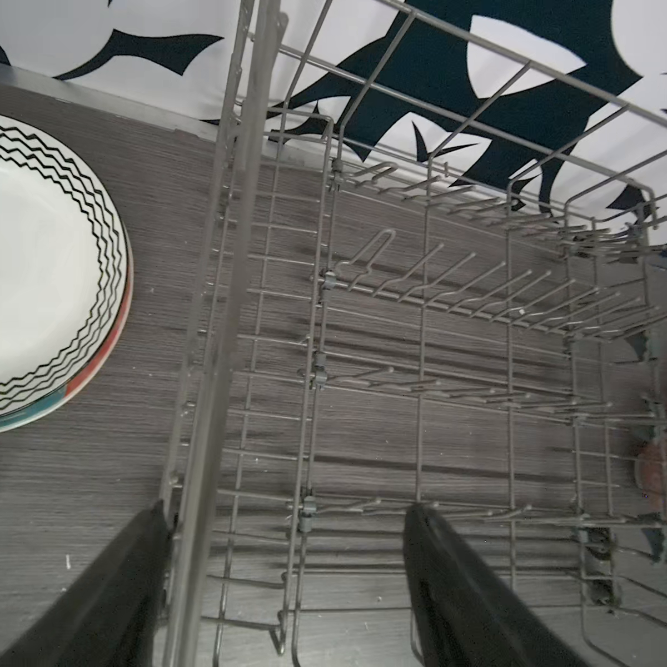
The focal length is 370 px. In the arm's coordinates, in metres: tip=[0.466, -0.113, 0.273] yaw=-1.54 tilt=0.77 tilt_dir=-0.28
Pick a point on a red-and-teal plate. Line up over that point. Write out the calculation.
Red-and-teal plate: at (86, 376)
Spot straight below the gripper: (197, 458)
Error right in the picture ≈ -0.086 m
Error up in the picture ≈ 0.058 m
Picture right, in the arm's axes = (cos(yaw), sin(yaw)) = (cos(-1.54), sin(-1.54)) = (0.031, -1.000)
Picture up, in the arm's axes = (-sin(yaw), cos(yaw)) = (1.000, 0.031)
Move = error right * picture right + error up * picture up = -0.086 * (0.031, -1.000) + 0.058 * (1.000, 0.031) = (0.055, 0.088) m
New position = tip + move = (0.466, -0.113) + (0.055, 0.088) = (0.521, -0.025) m
Distance to move = sqrt(0.055^2 + 0.088^2) = 0.104 m
Lined up to begin with (within 0.02 m)? 0.104 >= 0.02, so no
